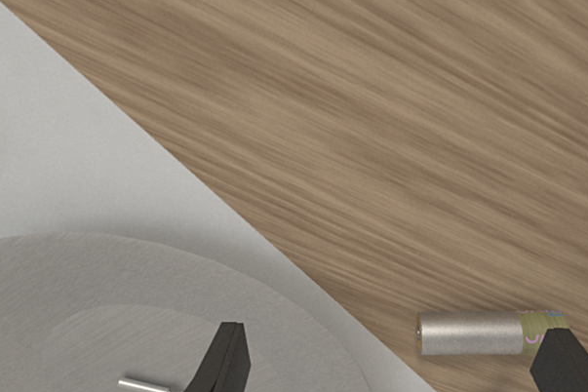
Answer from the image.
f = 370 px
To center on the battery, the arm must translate right.
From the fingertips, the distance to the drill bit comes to 17.3 centimeters.
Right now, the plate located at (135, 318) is 14.7 centimeters from the gripper tips.
